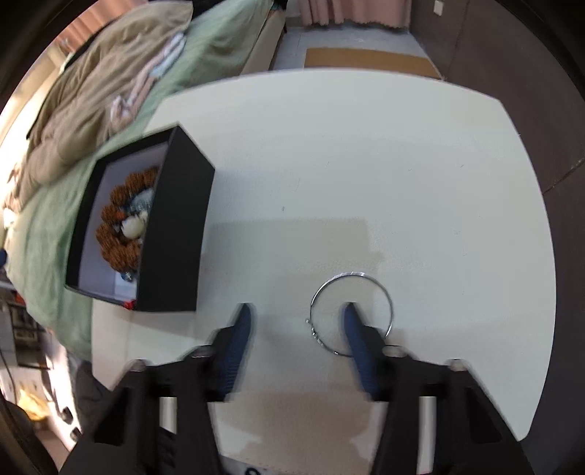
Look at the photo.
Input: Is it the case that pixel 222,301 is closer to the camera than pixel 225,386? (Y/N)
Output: N
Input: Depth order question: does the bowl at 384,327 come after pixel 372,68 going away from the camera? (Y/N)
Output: This photo doesn't show any bowl.
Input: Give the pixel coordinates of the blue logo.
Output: The camera can't see the blue logo from here.
